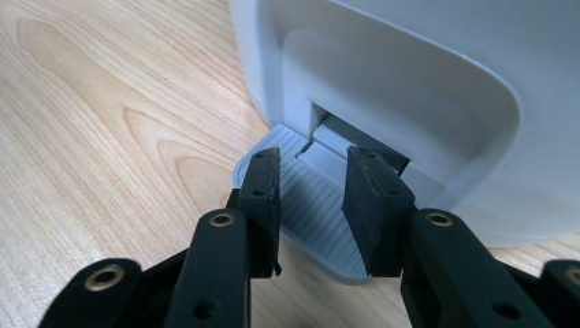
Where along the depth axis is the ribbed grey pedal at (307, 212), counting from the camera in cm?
The estimated depth of the ribbed grey pedal at (307, 212) from the camera is 9.7 centimeters.
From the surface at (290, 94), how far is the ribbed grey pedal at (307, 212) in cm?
The straight-line distance between the surface at (290, 94) and the ribbed grey pedal at (307, 212) is 4.8 centimeters.
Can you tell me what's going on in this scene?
A black two-jawed gripper reaches toward a ribbed grey pedal at the base of a pale, smooth-sided object that looks like a pedal bin. The pedal sticks out from a rounded recess, and everything rests on a light wood-grain surface.
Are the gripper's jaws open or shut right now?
The jaws are open, with a gap between them.
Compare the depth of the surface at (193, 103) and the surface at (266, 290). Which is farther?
Ranking the surface at (193, 103) and the surface at (266, 290) by depth, the farther comes out as the surface at (193, 103).
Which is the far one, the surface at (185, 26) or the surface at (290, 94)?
Depth comparison of the surface at (185, 26) and the surface at (290, 94): the farther is the surface at (185, 26).
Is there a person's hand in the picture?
No, there is no hand in view.
